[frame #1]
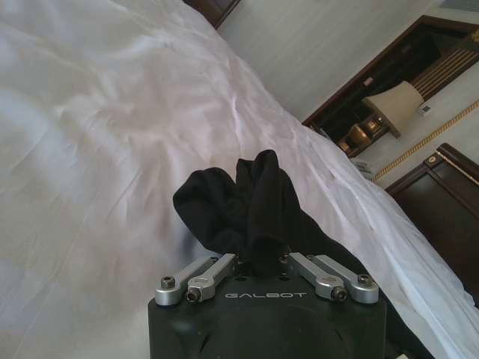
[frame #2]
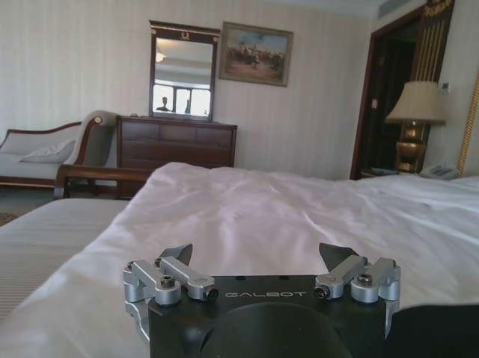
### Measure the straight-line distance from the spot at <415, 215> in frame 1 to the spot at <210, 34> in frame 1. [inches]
~70.1 inches

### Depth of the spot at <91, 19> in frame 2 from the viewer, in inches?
~116.8 inches

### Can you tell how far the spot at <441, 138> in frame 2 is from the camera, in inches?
~93.9 inches

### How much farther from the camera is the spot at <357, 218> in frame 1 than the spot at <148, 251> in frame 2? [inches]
16.2 inches

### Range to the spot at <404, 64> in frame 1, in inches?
~126.9 inches

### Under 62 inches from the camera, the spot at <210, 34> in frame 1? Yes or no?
yes

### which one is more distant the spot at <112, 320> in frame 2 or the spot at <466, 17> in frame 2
the spot at <466, 17> in frame 2

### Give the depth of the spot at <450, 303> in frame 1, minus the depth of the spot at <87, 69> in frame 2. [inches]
-89.0 inches

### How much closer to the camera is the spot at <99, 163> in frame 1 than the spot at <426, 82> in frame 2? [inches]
79.1 inches

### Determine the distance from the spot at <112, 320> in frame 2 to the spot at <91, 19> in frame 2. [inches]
~138.3 inches

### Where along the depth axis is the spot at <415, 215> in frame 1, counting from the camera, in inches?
~79.1 inches

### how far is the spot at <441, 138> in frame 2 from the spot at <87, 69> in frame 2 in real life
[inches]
~133.0 inches

